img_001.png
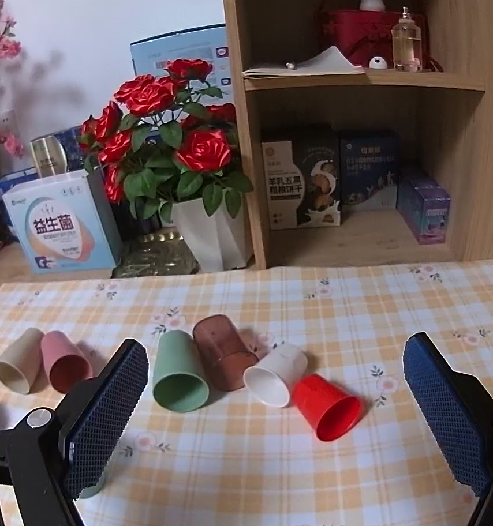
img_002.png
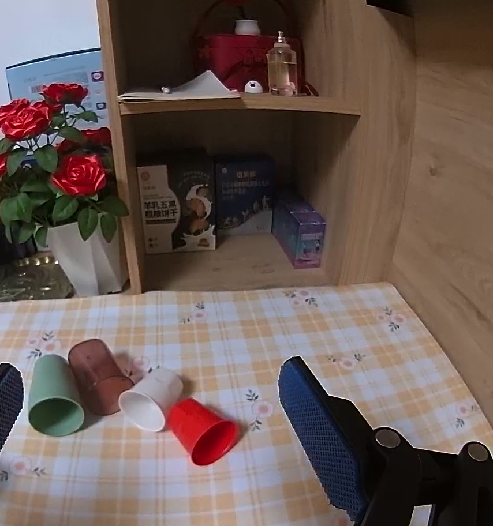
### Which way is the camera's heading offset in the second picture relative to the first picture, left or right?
right

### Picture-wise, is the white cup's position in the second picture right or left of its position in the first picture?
left

